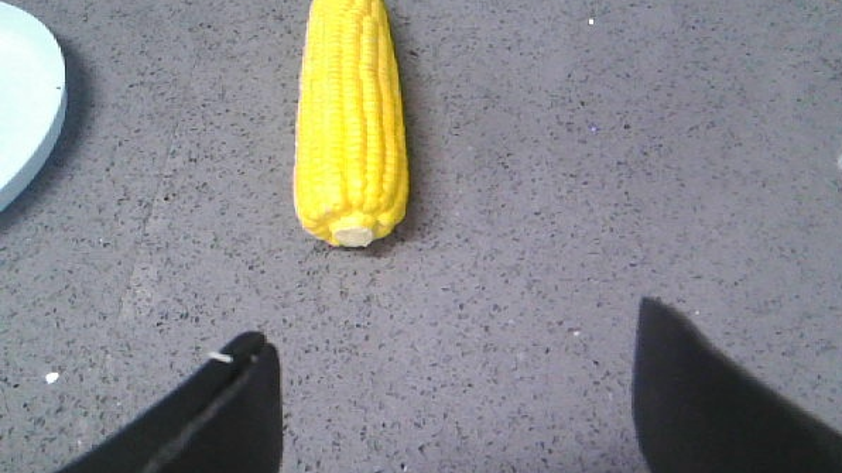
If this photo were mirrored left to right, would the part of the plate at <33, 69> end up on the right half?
yes

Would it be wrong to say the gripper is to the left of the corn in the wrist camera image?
yes

